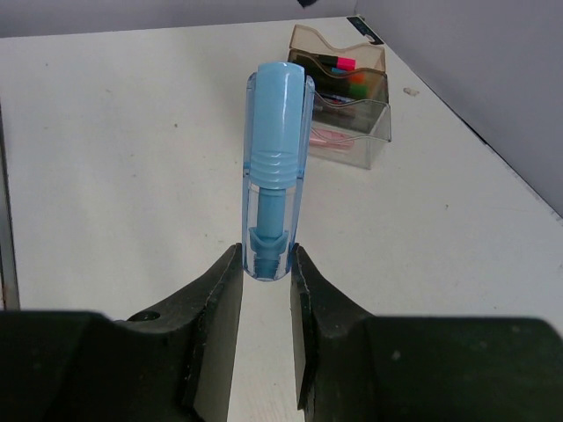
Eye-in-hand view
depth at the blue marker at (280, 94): 0.129 meters
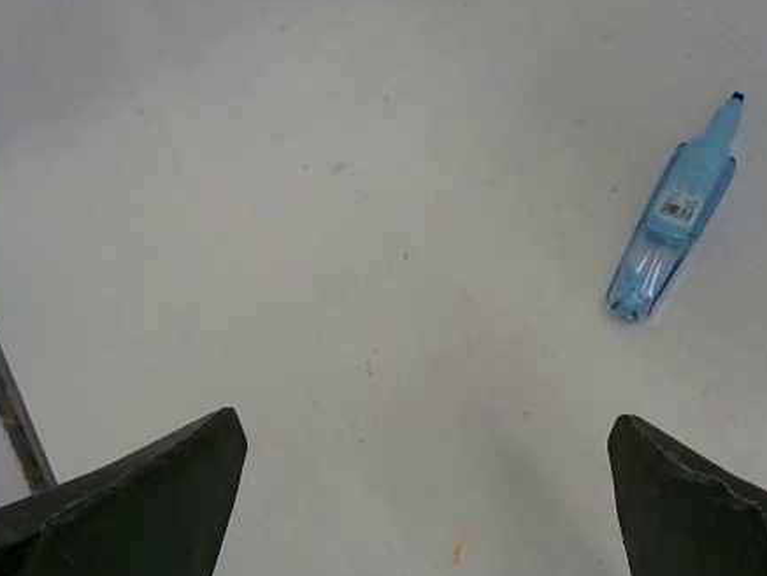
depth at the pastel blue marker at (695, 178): 0.288 meters
